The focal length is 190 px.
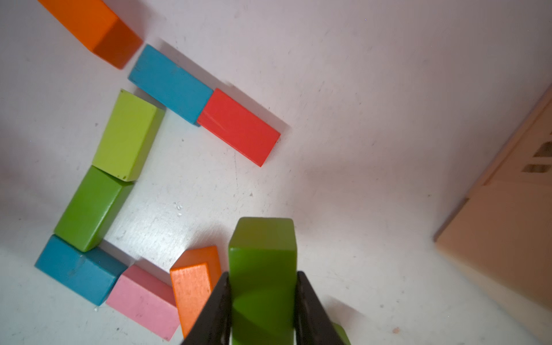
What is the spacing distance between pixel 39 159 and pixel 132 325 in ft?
0.52

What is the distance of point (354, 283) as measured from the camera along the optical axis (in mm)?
175

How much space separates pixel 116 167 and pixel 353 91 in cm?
20.0

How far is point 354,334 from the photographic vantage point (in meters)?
0.18

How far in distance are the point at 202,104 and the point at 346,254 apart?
17.1cm

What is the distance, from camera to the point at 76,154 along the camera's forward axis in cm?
16.3

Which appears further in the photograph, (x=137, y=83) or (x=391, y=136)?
(x=391, y=136)

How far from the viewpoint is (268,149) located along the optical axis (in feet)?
0.49

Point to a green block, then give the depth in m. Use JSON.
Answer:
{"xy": [262, 253], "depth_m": 0.081}

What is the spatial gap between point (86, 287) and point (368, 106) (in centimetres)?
27.3

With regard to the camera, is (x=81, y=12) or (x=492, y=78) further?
(x=492, y=78)

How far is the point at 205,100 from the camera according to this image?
0.486 ft

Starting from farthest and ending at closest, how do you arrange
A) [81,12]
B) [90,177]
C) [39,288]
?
[39,288], [90,177], [81,12]

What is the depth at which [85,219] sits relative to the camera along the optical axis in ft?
0.50

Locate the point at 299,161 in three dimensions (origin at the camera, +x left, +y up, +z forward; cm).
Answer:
(-2.8, 0.9, 16.6)

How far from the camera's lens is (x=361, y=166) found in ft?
0.55

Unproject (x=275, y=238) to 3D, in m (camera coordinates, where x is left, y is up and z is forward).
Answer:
(-0.004, -0.029, 0.089)

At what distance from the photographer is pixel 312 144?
0.17 m
